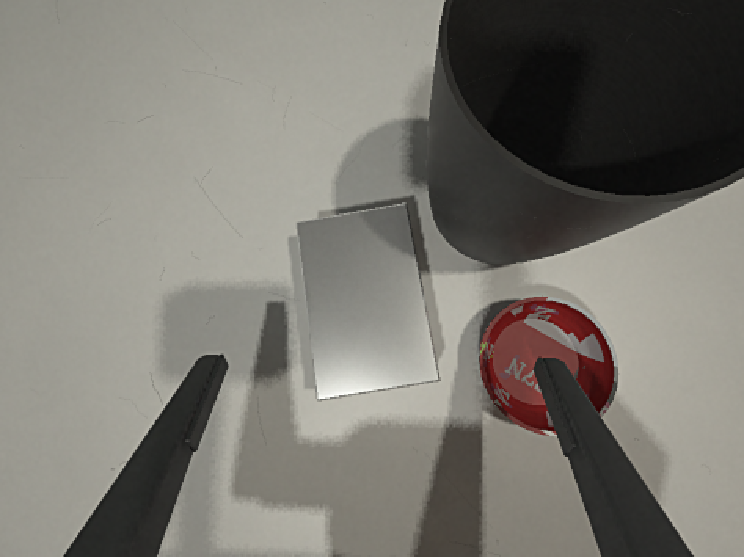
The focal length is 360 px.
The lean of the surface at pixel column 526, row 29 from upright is 2°.
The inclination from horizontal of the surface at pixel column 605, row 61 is 88°.
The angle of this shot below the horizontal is 81°.
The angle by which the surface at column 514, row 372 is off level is 0°.
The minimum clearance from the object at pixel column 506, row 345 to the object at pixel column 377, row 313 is 1.8cm.
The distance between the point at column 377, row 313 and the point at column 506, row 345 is 6.4cm.
